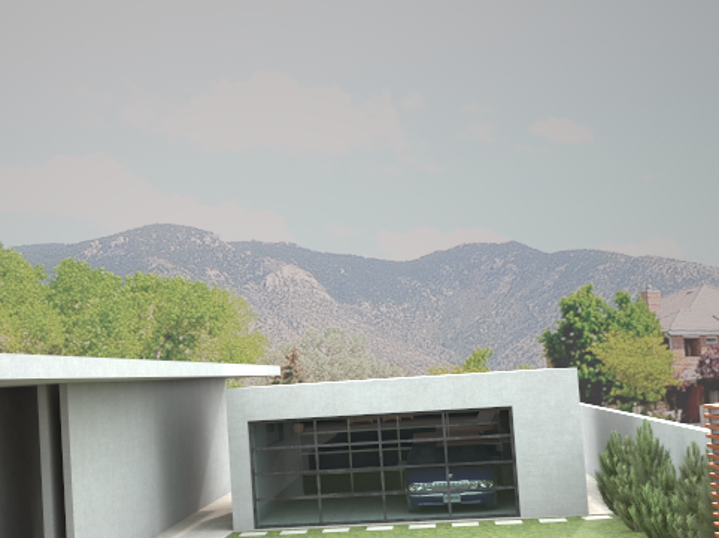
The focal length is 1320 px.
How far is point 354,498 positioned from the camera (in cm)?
2572

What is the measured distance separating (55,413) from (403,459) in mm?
7803

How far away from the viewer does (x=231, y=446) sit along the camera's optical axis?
84.6ft

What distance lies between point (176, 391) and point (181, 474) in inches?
71.5

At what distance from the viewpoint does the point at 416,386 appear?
25.7 meters

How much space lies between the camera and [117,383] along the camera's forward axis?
23231 millimetres

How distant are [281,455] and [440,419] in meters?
3.20

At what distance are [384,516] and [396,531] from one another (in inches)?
53.5

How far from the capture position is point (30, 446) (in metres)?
22.7

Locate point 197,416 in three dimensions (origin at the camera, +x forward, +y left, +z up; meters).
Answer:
(30.96, 3.83, -3.50)

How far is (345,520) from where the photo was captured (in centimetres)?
2569

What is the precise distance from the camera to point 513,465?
25.6 m

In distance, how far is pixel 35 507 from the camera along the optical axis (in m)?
22.7

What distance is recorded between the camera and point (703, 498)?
15.5 meters

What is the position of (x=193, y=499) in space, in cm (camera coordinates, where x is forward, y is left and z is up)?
(2963, 377, -525)

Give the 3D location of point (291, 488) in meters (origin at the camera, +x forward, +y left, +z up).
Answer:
(25.80, 1.34, -4.31)

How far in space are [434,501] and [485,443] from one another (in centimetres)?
149

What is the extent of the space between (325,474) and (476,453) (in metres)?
2.94
